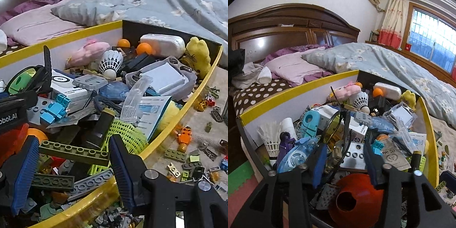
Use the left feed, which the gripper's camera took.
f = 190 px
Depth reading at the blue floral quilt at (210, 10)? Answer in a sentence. From the lens, the blue floral quilt at (210, 10) is about 0.547 m away.
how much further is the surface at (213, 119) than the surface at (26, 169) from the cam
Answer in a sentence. The distance from the camera to the surface at (213, 119) exceeds that to the surface at (26, 169) by 0.230 m.
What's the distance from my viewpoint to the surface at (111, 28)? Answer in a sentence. In this image, the depth of the surface at (111, 28) is roughly 0.503 m.
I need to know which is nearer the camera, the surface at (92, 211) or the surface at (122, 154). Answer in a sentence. Of the two, the surface at (92, 211) and the surface at (122, 154), the one nearest the camera is the surface at (122, 154).
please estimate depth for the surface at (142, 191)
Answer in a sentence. The surface at (142, 191) sits 0.077 m from the camera.
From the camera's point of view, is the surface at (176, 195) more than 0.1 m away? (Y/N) N
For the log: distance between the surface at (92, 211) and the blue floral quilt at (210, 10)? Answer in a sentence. From the surface at (92, 211) to the blue floral quilt at (210, 10) it is 0.723 m.
